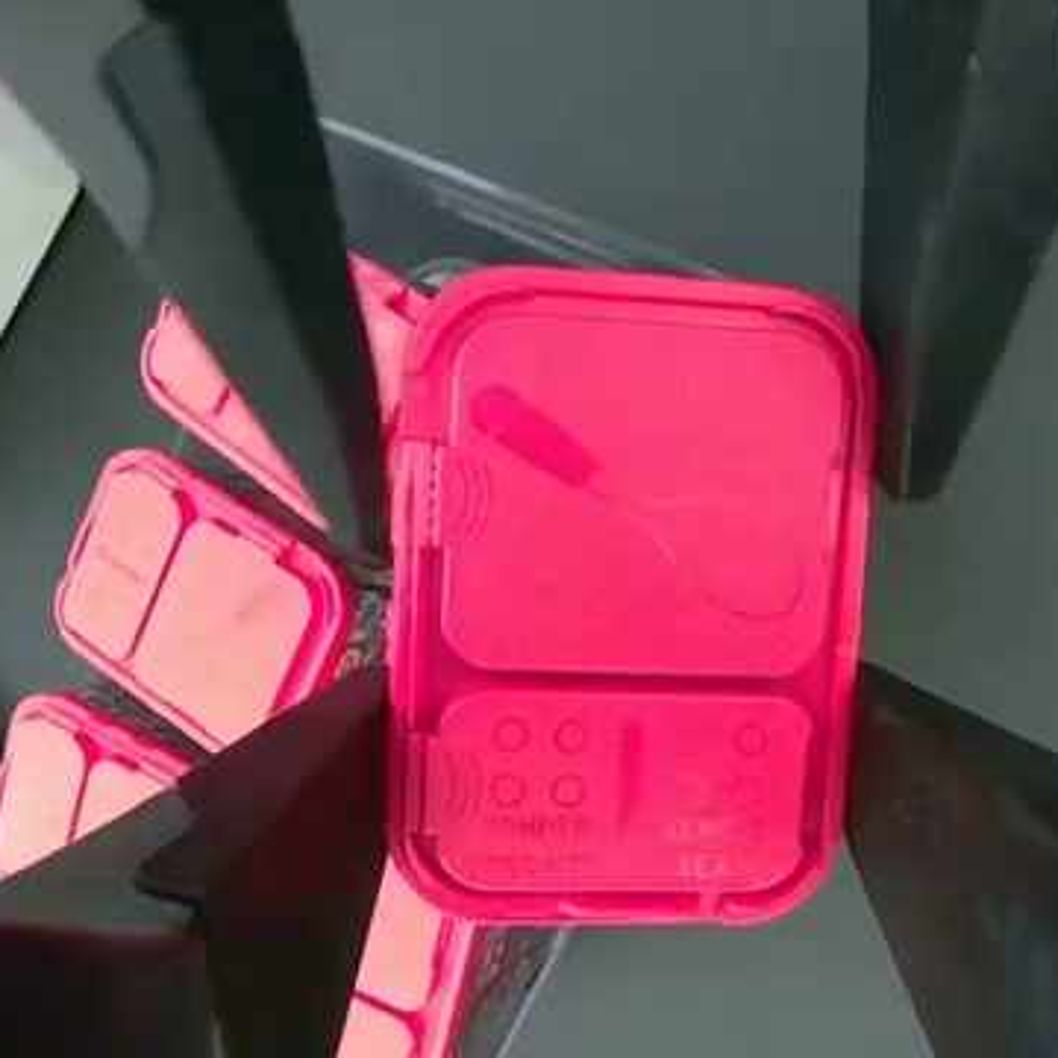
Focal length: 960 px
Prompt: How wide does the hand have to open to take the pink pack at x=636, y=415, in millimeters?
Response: Approx. 45 millimeters.

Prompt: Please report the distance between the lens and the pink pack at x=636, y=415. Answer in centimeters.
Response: Approx. 9 centimeters.

